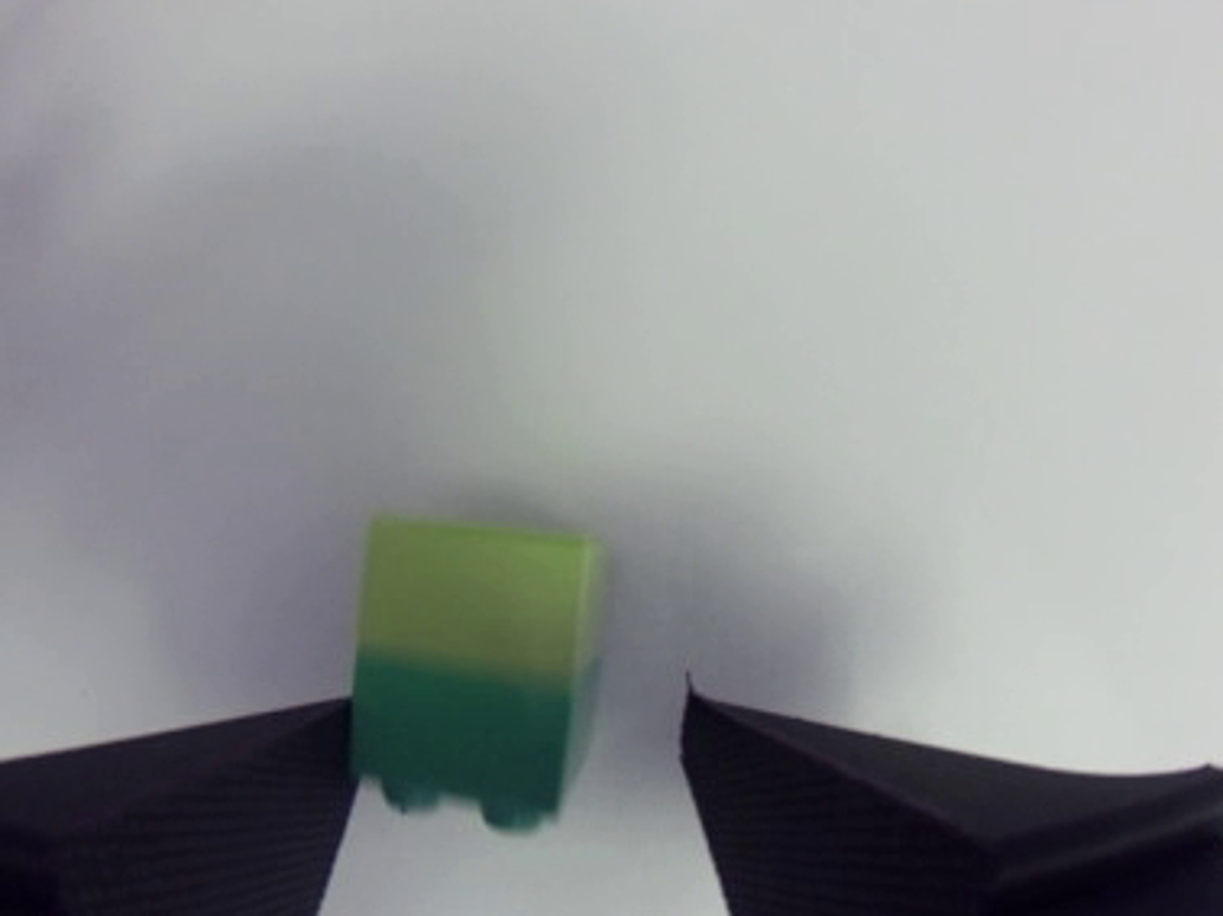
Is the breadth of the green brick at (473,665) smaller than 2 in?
yes
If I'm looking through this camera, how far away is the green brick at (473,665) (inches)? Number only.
4.1
